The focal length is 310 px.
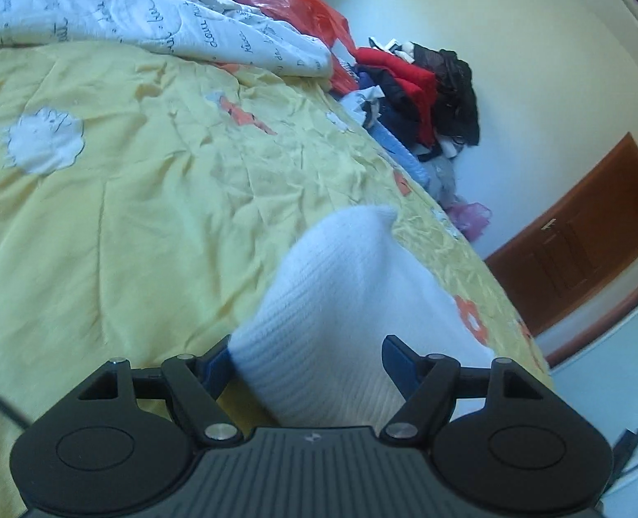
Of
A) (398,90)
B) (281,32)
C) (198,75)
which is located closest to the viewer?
(198,75)

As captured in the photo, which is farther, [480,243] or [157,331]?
[480,243]

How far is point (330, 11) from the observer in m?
0.728

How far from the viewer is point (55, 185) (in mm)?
118

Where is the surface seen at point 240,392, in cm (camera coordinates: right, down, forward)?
(-3.6, 6.1, 13.1)

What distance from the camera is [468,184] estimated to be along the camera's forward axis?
214.7cm

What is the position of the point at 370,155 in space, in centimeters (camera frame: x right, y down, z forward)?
(9.1, -18.1, 51.9)

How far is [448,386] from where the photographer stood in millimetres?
78

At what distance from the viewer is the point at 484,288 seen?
1.859 feet

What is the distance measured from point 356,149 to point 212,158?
12.50 inches

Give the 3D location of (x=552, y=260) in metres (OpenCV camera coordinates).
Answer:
(1.895, -0.005, 1.986)

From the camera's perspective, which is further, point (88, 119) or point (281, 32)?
point (281, 32)

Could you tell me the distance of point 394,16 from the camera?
1874 mm

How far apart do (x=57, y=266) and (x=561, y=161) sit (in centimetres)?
269.6

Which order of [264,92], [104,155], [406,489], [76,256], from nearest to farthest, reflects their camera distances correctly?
[406,489], [76,256], [104,155], [264,92]

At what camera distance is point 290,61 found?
453mm

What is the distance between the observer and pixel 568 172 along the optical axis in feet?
5.768

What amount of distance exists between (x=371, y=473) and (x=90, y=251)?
14.5 cm

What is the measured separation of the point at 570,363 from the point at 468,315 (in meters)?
1.357

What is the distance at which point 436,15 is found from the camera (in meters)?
1.742

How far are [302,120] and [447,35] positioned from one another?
2300 mm

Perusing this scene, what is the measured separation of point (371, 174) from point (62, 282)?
1.478 feet

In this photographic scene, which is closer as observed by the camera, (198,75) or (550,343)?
(198,75)
